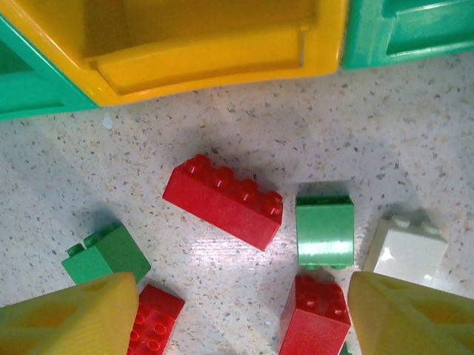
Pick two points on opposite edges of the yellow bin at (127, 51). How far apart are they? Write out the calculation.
True size ≈ 12.1 cm
Opposite edges: (43, 52), (339, 52)
Size in the image = 339 - 43 = 296 px
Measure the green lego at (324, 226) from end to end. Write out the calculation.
True size ≈ 4.0 cm
Opposite edges: (324, 197), (324, 265)
Size in the image = 265 - 197 = 68 px
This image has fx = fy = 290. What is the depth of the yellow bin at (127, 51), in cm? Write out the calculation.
Distance from the camera = focal length · true size / size in the image = 290 · 12.1 / 296 = 11.9 cm
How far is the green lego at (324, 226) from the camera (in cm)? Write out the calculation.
Distance from the camera = focal length · true size / size in the image = 290 · 4.0 / 68 = 17.1 cm
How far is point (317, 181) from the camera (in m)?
0.17
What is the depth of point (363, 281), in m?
0.08
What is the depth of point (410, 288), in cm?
7.7
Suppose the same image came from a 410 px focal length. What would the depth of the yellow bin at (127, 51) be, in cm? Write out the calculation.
Distance from the camera = focal length · true size / size in the image = 410 · 12.1 / 296 = 16.8 cm
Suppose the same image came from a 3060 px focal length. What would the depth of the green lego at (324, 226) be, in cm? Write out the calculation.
Distance from the camera = focal length · true size / size in the image = 3060 · 4.0 / 68 = 180.0 cm
